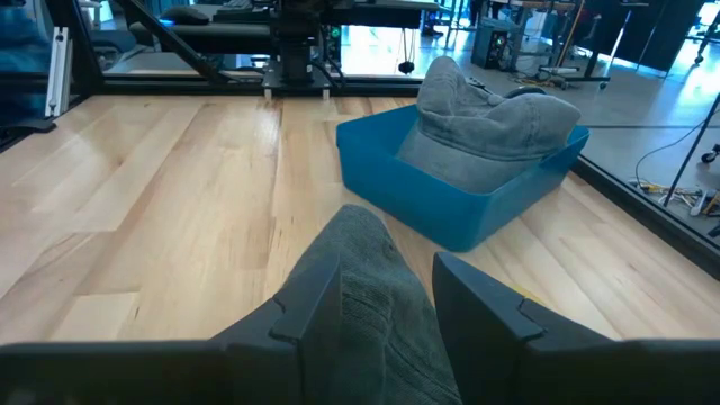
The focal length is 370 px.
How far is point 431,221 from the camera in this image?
33.1cm

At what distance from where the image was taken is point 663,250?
0.349 m

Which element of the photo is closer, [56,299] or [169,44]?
[56,299]

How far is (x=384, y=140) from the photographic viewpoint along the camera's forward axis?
45.0cm

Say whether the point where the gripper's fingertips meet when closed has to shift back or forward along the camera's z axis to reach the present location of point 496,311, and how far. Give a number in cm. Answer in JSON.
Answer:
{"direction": "back", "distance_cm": 4.0}

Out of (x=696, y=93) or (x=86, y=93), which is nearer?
(x=86, y=93)

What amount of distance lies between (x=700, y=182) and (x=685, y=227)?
2.829 metres

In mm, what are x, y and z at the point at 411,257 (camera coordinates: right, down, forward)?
(48, 46, 320)

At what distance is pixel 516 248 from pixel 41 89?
800mm

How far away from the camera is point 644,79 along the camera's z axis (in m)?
4.658

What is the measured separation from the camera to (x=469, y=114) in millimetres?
427

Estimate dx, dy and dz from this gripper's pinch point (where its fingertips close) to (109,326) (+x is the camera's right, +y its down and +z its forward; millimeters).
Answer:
(-179, 65, 137)

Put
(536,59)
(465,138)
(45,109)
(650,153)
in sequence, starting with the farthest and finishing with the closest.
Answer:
(536,59) → (650,153) → (45,109) → (465,138)

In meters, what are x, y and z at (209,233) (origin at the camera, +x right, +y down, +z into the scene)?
(-0.135, 0.026, 0.335)

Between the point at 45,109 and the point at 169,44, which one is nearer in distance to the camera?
the point at 45,109

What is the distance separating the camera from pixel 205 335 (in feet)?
0.800

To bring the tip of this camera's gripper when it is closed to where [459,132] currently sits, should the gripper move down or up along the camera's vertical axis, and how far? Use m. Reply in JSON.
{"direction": "up", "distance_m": 0.093}

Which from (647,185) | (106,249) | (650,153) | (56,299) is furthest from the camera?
(650,153)

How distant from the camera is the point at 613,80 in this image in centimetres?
456.6

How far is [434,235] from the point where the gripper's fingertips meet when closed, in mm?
235

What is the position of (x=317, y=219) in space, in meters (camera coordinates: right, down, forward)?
(-0.038, 0.015, 0.361)

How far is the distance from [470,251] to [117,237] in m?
0.318

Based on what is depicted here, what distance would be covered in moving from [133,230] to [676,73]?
6.481m

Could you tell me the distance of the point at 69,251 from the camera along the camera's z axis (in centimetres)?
30.5

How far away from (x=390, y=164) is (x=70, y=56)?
59.3 centimetres

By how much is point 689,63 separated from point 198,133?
6.200 meters

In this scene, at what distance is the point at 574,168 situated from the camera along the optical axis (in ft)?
1.575
